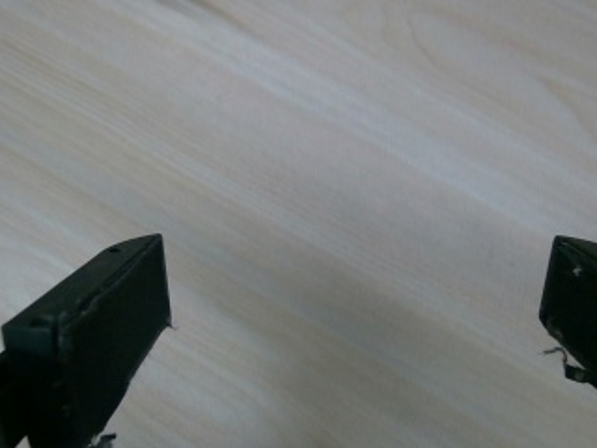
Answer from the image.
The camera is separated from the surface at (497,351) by 6.5 in.
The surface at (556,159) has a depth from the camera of 7.2 in.
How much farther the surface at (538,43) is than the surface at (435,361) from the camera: 1.3 in.
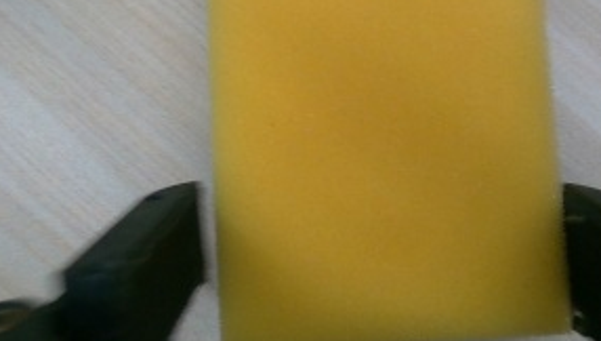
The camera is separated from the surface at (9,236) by 5.0 in.
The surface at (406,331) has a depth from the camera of 3.3 in.
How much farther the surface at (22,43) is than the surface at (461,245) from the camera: 1.9 in.
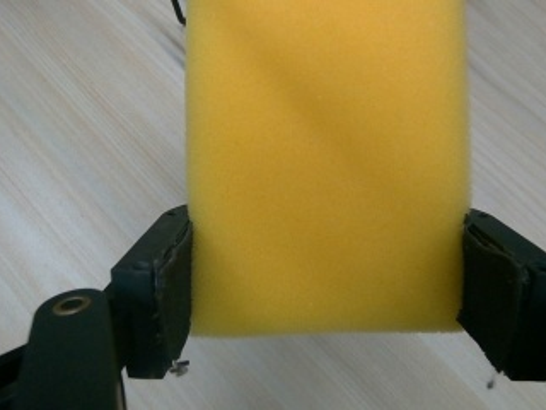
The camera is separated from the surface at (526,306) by 2.6 in.
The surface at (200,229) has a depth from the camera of 3.6 in.
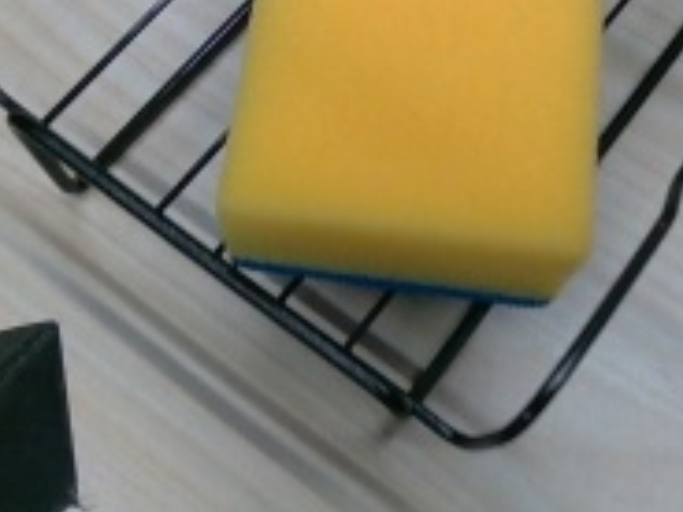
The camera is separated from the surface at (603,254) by 8.5 in.
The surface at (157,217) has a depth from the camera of 7.1 in.
